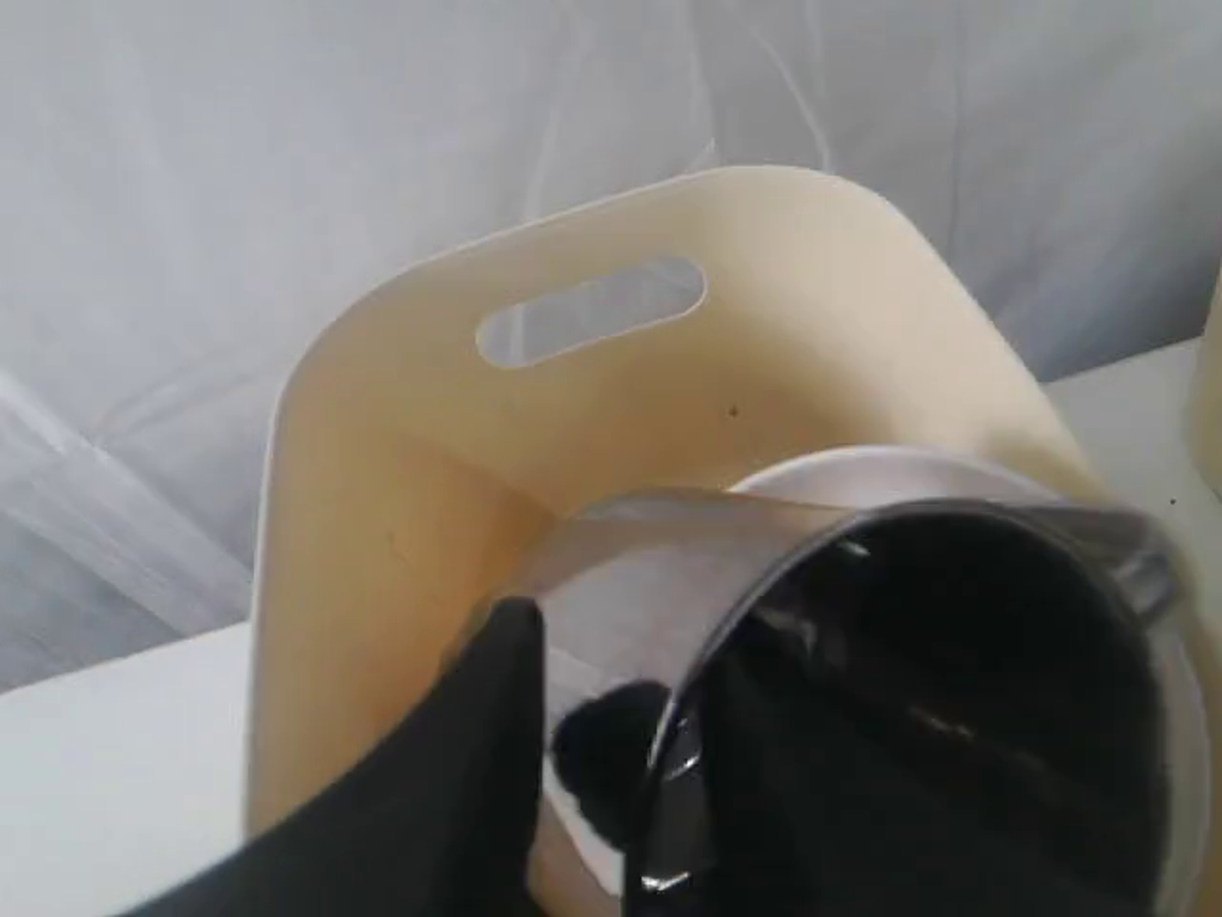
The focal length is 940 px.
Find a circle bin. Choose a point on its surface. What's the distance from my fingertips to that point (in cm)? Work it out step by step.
Where the fingertips would meet: at (620, 667), depth ≈ 12.0 cm
Circle bin: at (422, 463), depth ≈ 31.3 cm
Forward = object depth − fingertip depth = 31.3 − 12.0 = 19.3 cm
Right of the fingertips ≈ -6.3 cm
Down from the fingertips ≈ -1.6 cm
Distance = √(forward² + right² + down²) = √(19.3² + (-6.3)² + (-1.6)²) = 20.4 cm
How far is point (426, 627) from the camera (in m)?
0.29
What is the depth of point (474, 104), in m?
0.32
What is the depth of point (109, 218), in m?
0.33
